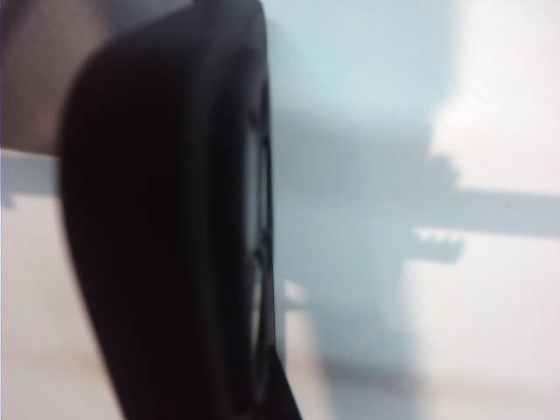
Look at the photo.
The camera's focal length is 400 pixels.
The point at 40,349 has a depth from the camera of 171 mm.
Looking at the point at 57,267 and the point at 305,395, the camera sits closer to the point at 57,267.
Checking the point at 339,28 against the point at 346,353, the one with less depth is the point at 339,28.
